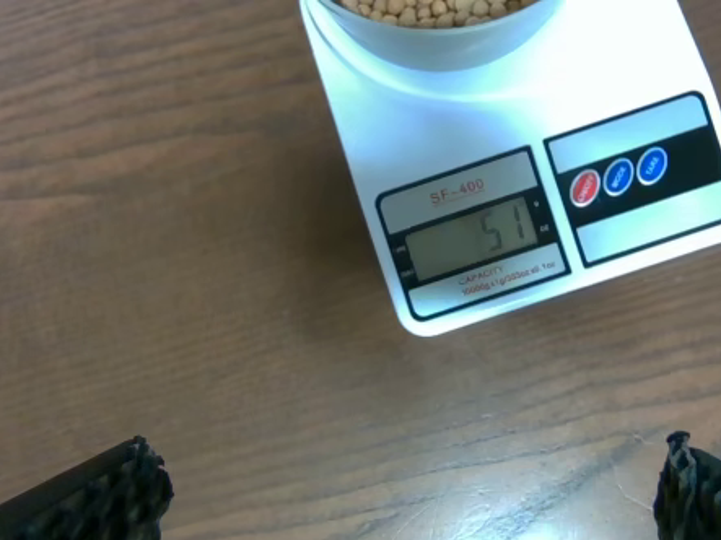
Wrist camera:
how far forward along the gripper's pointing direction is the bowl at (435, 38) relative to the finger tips 12 cm
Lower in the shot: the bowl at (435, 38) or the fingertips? the fingertips
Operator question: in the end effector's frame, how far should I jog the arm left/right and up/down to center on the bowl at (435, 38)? 1 cm to the right, 7 cm up
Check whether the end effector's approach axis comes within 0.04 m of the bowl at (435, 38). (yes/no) no
